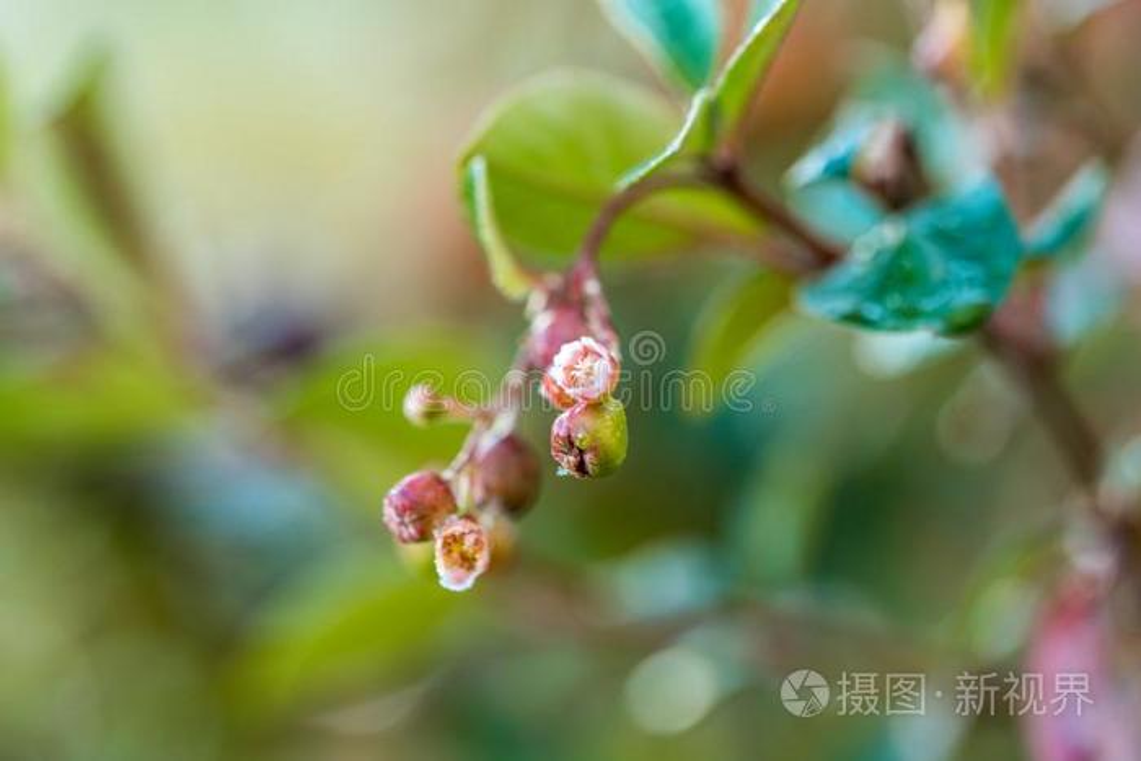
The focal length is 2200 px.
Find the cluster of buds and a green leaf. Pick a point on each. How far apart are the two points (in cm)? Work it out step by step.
Cluster of buds: at (504, 455), depth ≈ 14.4 cm
Green leaf: at (589, 167), depth ≈ 16.0 cm
Difference in the image plane ≈ 2.1 cm
Depth difference = 16.0 - 14.4 = 1.6 cm
Distance = √(difference in the image plane² + depth difference²) = √(2.1² + 1.6²) = 2.6 cm
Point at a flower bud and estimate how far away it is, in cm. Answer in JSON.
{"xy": [892, 167], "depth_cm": 16.0}
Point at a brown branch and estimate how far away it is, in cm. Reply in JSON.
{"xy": [773, 212], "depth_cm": 15.5}
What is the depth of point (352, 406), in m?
0.213
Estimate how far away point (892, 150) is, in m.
0.159
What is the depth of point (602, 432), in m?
0.134
